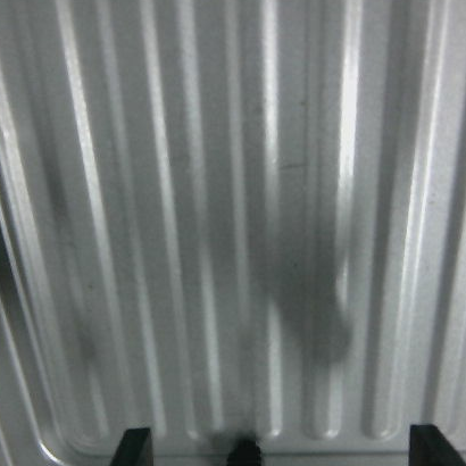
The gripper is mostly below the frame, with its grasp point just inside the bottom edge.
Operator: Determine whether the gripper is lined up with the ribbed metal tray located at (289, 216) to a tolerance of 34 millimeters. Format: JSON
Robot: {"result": false}
